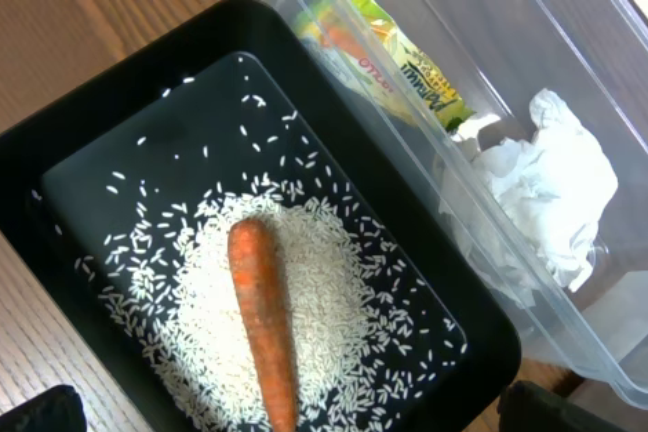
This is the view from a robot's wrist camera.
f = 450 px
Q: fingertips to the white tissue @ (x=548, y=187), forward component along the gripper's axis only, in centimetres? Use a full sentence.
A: For the fingertips to be even with the white tissue @ (x=548, y=187), the arm must advance 19.9 centimetres.
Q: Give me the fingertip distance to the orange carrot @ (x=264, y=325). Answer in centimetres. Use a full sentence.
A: The orange carrot @ (x=264, y=325) lies roughly 15.3 centimetres from the fingertips.
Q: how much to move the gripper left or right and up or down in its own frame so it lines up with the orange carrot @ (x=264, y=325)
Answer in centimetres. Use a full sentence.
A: Aligning the claw with the orange carrot @ (x=264, y=325) in the gripper frame takes 1.3 centimetres to the left and 7.4 centimetres down.
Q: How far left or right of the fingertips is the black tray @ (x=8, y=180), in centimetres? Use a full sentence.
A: For the fingers to line up with the black tray @ (x=8, y=180), the hand should shift 15.1 centimetres to the left.
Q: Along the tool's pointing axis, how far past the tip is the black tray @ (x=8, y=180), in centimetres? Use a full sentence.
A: In the pointing direction, the distance still to close between the jaws and the black tray @ (x=8, y=180) is 16.1 centimetres.
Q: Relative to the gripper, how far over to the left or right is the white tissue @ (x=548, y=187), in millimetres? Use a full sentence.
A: Centering the tool tip on the white tissue @ (x=548, y=187) calls for a sideways translation of 164 millimetres to the right.
